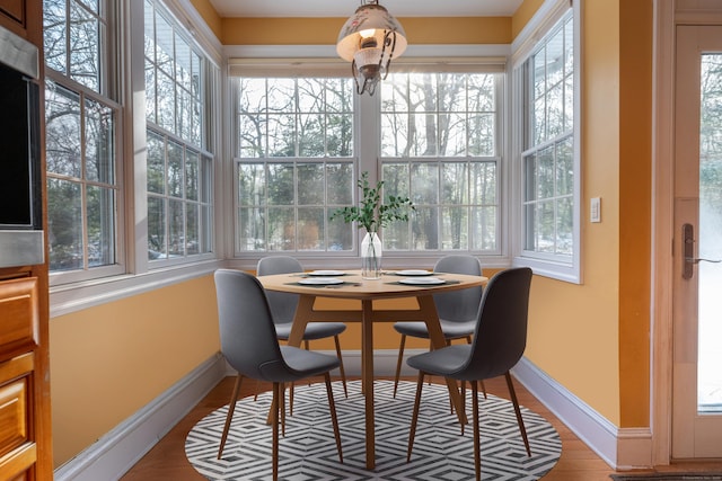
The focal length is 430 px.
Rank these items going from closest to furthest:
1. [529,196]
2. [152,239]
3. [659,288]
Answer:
[659,288], [152,239], [529,196]

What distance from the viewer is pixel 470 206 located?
371 cm

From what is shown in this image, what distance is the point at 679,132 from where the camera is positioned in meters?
2.11

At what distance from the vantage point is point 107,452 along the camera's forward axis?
194 cm

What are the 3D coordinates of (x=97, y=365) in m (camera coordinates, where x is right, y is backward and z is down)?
(-1.15, -1.90, 0.55)

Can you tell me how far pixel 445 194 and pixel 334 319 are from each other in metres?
1.77

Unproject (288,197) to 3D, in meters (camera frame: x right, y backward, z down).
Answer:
(-0.62, -3.72, -0.37)

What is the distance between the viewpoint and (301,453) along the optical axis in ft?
7.39

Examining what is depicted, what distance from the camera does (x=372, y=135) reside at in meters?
3.66

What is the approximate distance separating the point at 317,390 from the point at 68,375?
179 centimetres

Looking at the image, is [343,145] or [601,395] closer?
[601,395]

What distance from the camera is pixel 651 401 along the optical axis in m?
2.12

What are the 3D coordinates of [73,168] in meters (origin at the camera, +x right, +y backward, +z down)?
(-1.23, -1.85, -0.31)

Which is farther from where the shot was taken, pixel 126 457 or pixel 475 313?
pixel 475 313

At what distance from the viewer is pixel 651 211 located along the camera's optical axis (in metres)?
2.11

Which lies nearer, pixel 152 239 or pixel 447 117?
pixel 152 239

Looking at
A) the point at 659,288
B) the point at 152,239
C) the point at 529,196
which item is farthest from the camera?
the point at 529,196

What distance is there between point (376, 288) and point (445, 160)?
2.01 meters

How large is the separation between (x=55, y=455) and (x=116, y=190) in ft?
3.88

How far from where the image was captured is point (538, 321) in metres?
3.14

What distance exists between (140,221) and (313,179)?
1684 mm

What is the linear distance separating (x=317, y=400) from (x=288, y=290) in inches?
48.6

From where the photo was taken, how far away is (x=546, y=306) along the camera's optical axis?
301 centimetres
